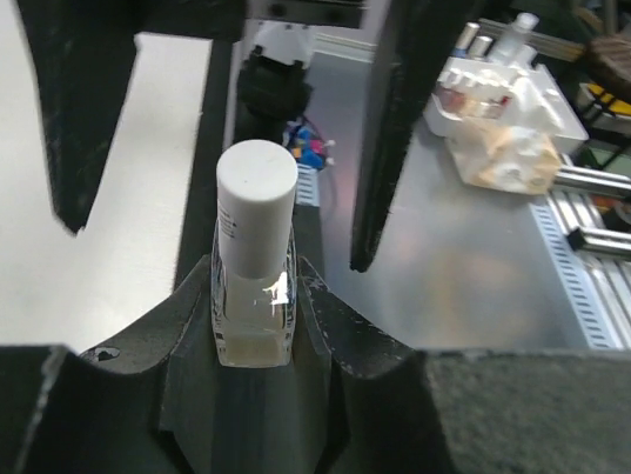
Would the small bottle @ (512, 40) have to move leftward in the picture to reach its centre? yes
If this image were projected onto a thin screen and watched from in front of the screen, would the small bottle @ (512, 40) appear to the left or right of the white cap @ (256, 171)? right
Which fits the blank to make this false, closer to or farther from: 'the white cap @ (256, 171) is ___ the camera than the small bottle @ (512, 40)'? farther from
